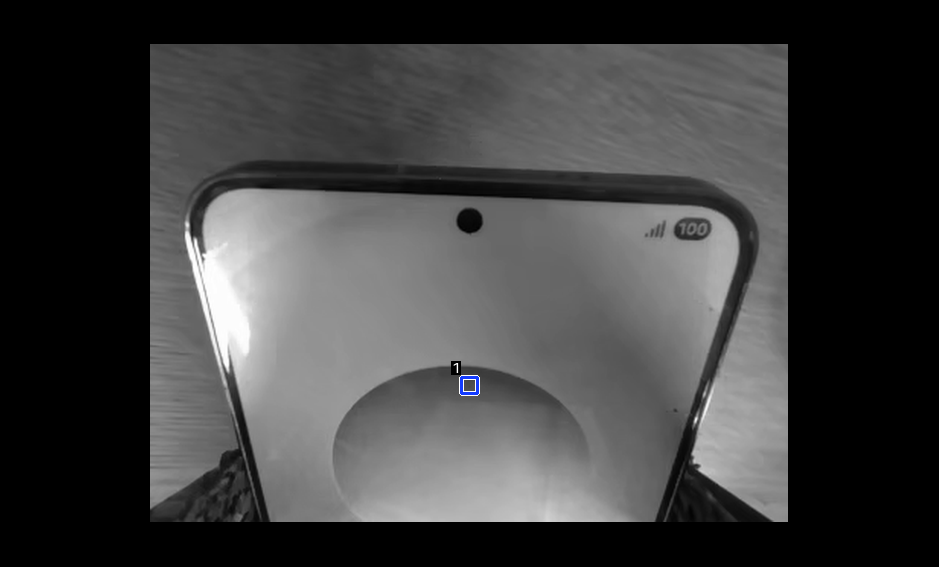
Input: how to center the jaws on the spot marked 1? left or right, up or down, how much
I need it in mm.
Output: 0 to the right, then 30 up
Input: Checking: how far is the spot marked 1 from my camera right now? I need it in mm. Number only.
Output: 74
